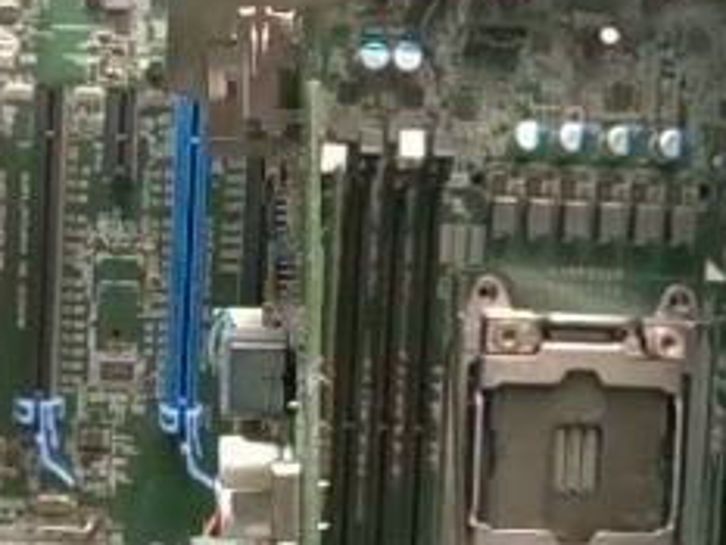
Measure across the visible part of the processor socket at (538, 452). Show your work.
Real span ≈ 7.2 cm
Edge pixels: (450, 450), (696, 458)
Span in the image = sqrt((696 - 450)^2 + (458 - 450)^2) = 246 px
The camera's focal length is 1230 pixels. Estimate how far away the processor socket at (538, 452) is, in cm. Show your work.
Depth = focal length * real span / span in the image = 1230 * 7.2 / 246 = 36.0 cm
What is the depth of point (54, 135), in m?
0.35
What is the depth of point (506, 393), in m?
0.35
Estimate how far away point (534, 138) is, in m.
0.35
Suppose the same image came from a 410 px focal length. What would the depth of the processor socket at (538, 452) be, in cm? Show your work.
Depth = focal length * real span / span in the image = 410 * 7.2 / 246 = 12.0 cm
